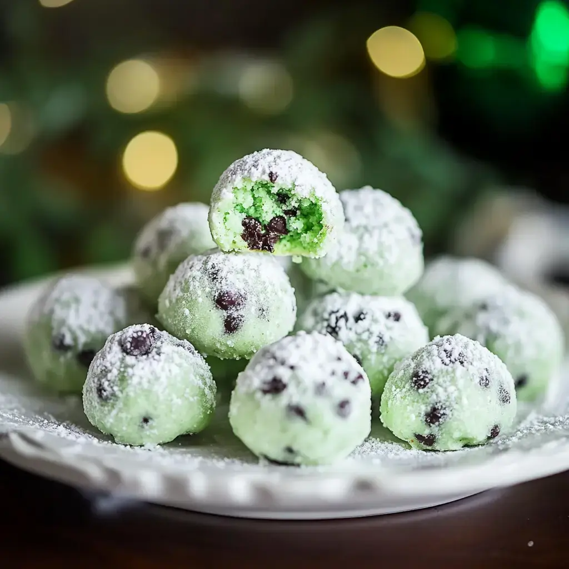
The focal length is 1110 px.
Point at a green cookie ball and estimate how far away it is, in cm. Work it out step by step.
Location: (302, 401)
Edges: (229, 410), (370, 393)
Size in pixels = sqrt((370 - 229)**2 + (410 - 393)**2) = 142 px
Actual size ~ 3.3 cm
Depth = focal length * actual size / size in pixels = 1110 * 3.3 / 142 = 25.8 cm
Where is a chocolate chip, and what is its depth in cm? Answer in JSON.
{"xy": [139, 341], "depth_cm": 28.1}
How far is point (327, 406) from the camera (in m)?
0.260
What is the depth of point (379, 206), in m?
0.314
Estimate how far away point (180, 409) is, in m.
0.276
